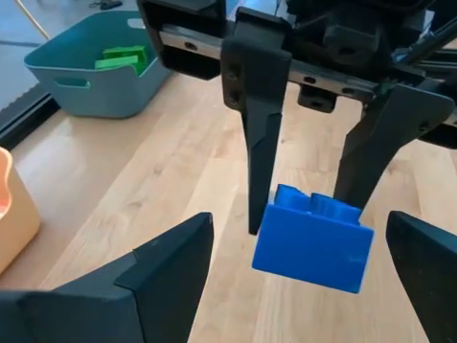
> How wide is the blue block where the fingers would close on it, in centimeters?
3.4
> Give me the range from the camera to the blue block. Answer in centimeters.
9.5
